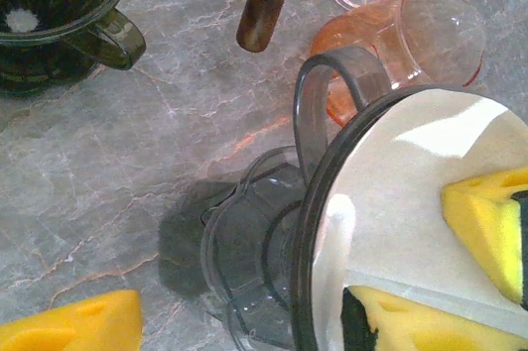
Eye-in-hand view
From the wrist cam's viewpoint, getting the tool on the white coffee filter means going up.
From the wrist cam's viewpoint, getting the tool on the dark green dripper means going up.
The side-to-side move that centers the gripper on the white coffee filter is 2 inches to the right.
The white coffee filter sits 5 inches from the camera.
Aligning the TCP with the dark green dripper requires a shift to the left.
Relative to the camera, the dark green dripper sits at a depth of 9 inches.
